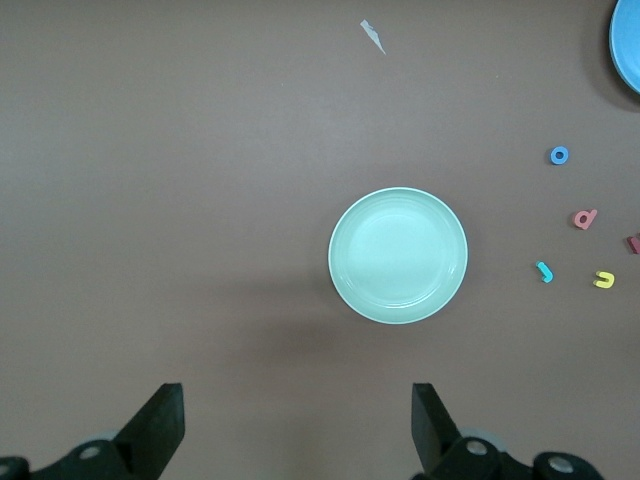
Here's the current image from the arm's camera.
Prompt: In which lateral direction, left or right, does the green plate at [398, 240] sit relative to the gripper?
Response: Right.

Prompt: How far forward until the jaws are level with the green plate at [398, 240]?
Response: Approx. 40.8 centimetres.

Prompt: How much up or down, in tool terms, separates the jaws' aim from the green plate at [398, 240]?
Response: Up 3.2 centimetres.

